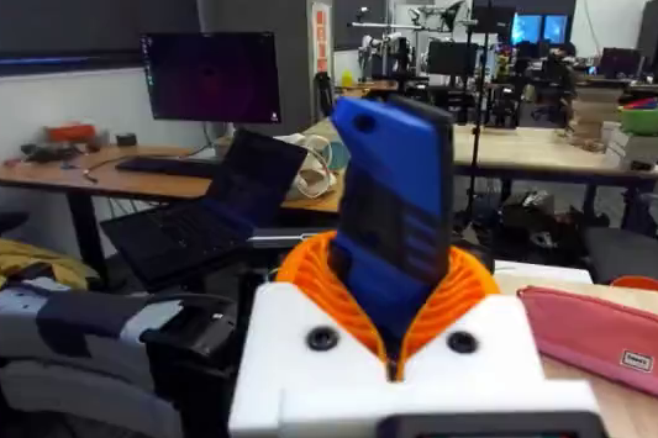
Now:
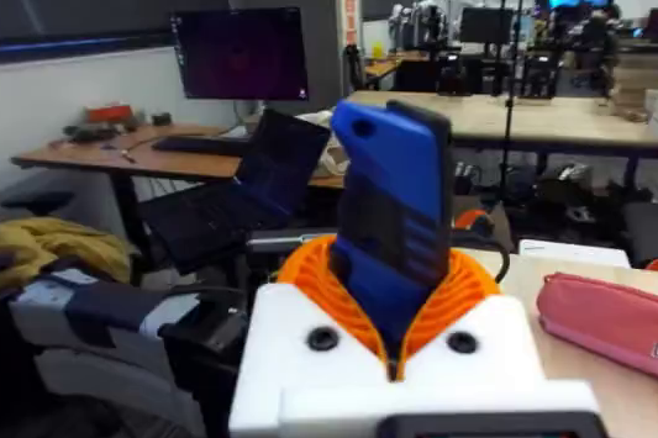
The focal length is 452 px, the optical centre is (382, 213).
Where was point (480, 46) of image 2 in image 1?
[446, 78]
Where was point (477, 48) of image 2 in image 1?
[443, 80]
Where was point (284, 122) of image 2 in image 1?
[259, 142]
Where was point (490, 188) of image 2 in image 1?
[458, 213]
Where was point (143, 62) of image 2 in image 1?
[109, 82]
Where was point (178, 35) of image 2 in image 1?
[148, 55]
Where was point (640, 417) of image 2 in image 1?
[612, 423]
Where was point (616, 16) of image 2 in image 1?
[572, 54]
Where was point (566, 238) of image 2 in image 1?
[532, 262]
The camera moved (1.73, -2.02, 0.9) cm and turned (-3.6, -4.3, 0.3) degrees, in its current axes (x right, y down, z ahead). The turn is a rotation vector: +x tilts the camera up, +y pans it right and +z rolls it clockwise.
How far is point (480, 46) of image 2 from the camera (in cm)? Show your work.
In image 1: (446, 78)
Lens distortion: small
Corrected for the turn = (446, 78) rotated by (3.6, 4.3, -0.3) degrees = (482, 44)
Shift in x = 482 - 480 = 2 px, too small to triangulate
Depth ≈ 445.6 cm
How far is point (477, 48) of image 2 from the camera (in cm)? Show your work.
In image 1: (443, 80)
Lens distortion: small
Corrected for the turn = (443, 80) rotated by (3.6, 4.3, -0.3) degrees = (479, 46)
Shift in x = 479 - 477 = 2 px, too small to triangulate
Depth ≈ 446.8 cm
